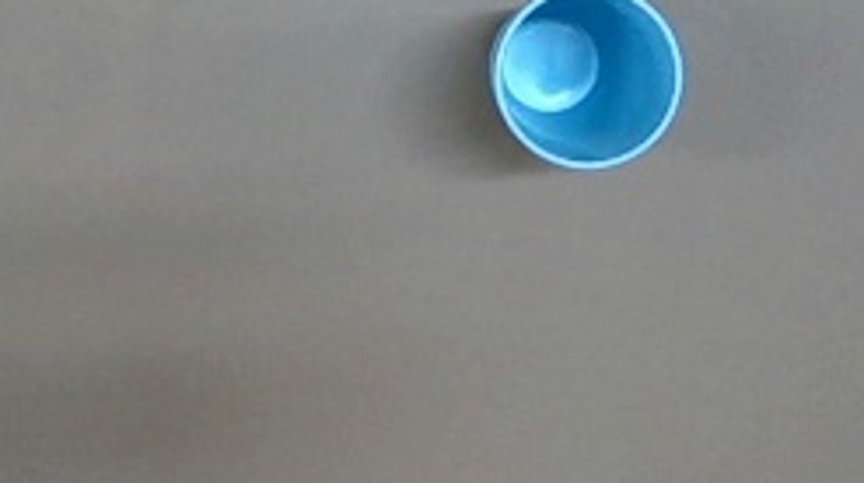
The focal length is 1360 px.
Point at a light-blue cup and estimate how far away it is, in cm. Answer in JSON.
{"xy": [589, 71], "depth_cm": 66.9}
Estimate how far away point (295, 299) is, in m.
0.693
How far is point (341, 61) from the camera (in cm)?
68.3
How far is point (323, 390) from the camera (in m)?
0.696
